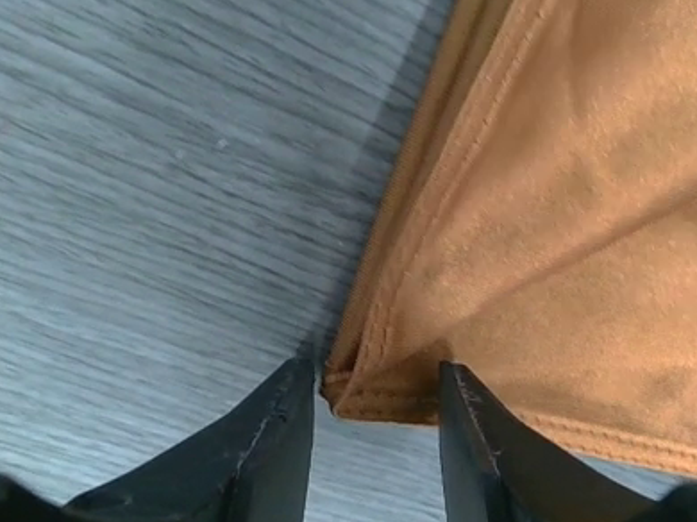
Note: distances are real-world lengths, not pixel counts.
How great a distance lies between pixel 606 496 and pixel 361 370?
7.6cm

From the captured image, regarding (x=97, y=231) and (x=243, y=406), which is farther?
(x=97, y=231)

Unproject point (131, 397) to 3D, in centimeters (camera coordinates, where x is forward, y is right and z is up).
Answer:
(15.1, -4.6, -2.9)

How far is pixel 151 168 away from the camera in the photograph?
0.13 metres

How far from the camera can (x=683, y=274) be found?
15.2 cm

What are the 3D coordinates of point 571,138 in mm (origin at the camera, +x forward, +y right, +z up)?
(137, 44, 24)

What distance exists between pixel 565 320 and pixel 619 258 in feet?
0.06

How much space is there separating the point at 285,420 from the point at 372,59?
0.07 meters

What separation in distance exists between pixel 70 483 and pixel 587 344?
4.74 inches

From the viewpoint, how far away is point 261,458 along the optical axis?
92mm

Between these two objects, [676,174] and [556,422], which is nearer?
[676,174]

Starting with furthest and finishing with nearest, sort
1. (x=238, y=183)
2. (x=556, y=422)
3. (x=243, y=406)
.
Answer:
1. (x=556, y=422)
2. (x=238, y=183)
3. (x=243, y=406)

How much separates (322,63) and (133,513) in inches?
3.45

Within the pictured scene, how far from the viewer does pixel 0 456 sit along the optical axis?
152 mm

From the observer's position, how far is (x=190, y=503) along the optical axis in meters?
0.07

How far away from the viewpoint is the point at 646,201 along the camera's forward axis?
0.14m

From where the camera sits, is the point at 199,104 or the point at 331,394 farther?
the point at 331,394

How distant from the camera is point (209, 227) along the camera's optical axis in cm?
13.9

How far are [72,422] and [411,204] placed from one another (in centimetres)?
8.6

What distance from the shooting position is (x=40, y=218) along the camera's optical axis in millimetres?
135

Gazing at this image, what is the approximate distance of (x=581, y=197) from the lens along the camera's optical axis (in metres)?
0.14

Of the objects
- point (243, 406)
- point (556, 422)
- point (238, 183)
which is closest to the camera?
point (243, 406)

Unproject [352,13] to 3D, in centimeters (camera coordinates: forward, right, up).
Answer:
(12.8, 0.1, 4.4)
